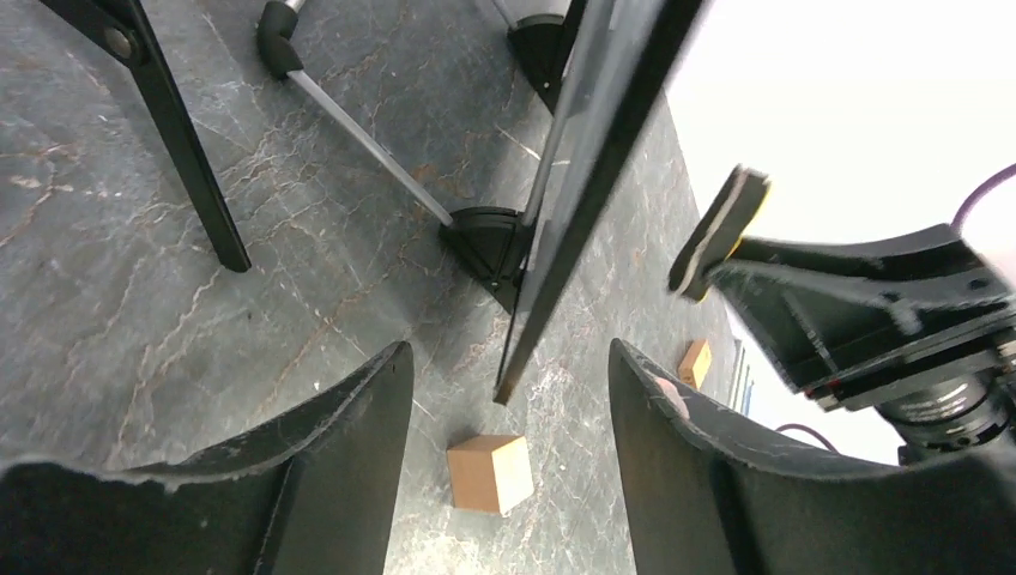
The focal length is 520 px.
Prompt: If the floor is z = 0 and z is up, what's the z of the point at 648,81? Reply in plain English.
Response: Its height is 0.134 metres.

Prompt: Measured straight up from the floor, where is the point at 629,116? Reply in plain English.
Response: Its height is 0.129 metres.

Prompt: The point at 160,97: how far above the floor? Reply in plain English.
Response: Its height is 0.032 metres.

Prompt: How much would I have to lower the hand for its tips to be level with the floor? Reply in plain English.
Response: The tips are 0.069 metres up.

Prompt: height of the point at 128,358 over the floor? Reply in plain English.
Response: It's 0.000 metres up.

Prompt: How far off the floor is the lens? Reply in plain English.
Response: It's 0.155 metres up.

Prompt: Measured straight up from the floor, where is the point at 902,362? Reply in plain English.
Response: Its height is 0.168 metres.

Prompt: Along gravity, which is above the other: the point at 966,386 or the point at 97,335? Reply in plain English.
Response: It's the point at 966,386.

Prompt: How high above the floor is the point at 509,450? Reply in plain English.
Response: It's 0.025 metres up.

